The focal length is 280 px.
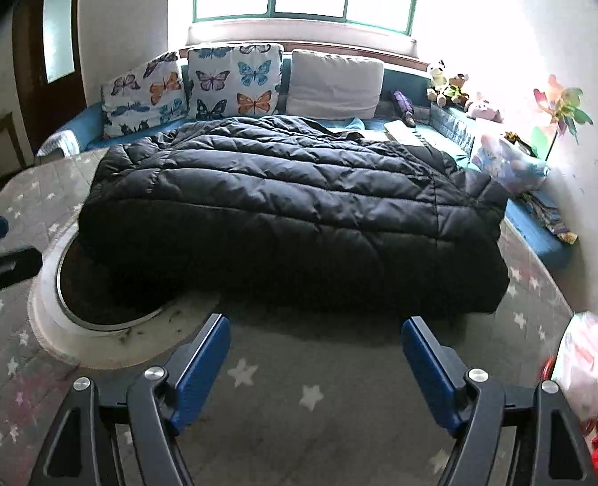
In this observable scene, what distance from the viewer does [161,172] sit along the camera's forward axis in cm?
21.7

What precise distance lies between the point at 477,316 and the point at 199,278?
0.258 meters

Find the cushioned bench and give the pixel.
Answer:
[86,136]

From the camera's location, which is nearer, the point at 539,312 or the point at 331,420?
the point at 331,420

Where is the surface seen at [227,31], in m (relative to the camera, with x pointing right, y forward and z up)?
(-0.631, 1.753, 1.768)

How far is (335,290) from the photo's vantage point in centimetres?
19.9

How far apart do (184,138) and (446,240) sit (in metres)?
0.286

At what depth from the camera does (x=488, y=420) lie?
0.048m

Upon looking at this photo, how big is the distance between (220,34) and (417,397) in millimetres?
2571

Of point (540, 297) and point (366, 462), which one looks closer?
point (366, 462)

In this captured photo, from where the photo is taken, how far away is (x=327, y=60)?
141.6 cm

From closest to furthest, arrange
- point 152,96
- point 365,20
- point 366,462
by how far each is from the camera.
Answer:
point 366,462 → point 152,96 → point 365,20

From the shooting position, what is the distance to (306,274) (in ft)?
0.645

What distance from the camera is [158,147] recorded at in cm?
26.4

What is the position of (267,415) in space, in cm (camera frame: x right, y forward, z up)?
(-2.2, 15.8, -11.6)

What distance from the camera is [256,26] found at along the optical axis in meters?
1.758

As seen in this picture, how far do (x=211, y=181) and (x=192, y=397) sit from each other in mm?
171

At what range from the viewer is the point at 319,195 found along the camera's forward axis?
209mm
